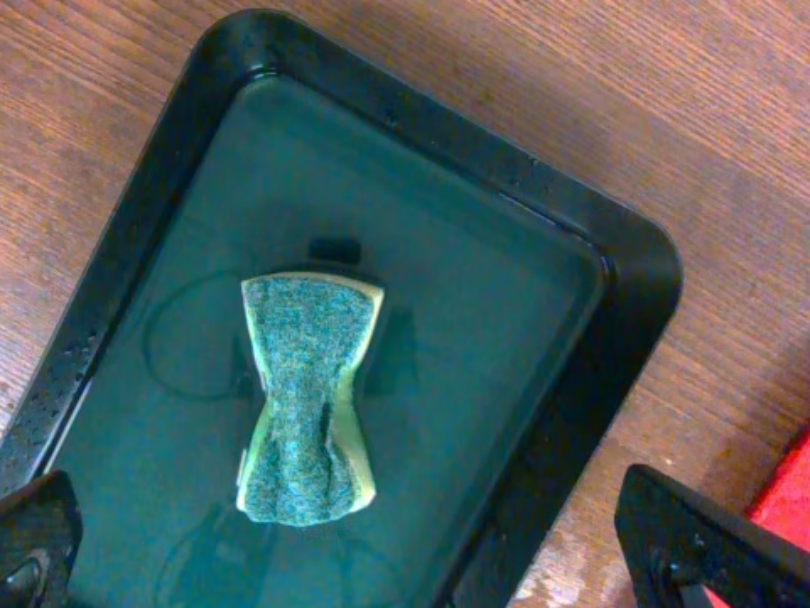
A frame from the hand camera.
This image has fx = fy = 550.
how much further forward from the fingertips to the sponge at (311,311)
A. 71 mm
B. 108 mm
B. 108 mm

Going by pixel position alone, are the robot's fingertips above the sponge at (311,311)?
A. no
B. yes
A. no

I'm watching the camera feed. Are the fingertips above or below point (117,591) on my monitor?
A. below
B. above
B. above

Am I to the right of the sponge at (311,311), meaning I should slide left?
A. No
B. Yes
B. Yes

